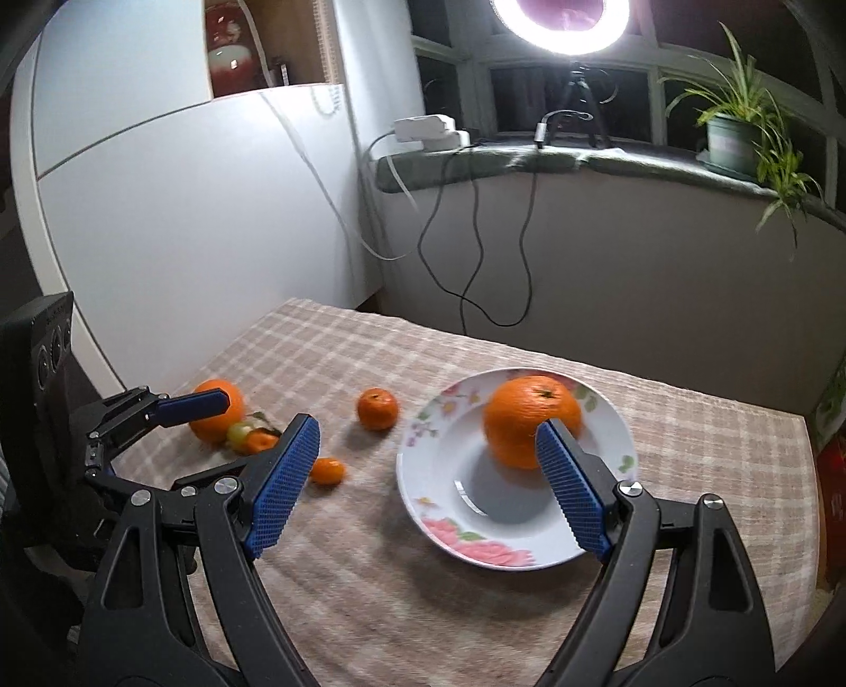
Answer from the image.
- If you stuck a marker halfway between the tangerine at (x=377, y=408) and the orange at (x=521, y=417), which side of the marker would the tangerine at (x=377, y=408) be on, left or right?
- Left
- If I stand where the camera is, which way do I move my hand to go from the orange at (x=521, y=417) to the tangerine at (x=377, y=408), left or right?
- Left
